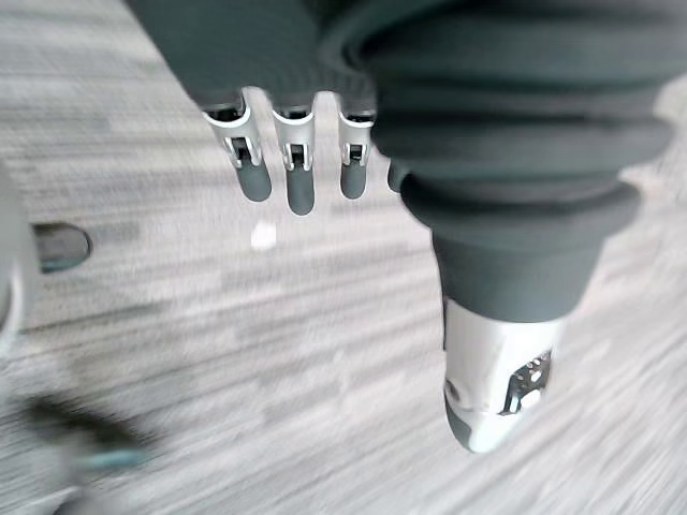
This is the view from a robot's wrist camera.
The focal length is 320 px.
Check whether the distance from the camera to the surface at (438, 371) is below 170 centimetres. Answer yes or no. yes
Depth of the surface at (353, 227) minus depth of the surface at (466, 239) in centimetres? 62.5
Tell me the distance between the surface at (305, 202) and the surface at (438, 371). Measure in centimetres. 73.3
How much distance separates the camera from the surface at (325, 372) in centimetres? 67.3
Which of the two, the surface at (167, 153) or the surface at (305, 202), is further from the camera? surface at (167, 153)
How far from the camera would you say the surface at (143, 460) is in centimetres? 53.0
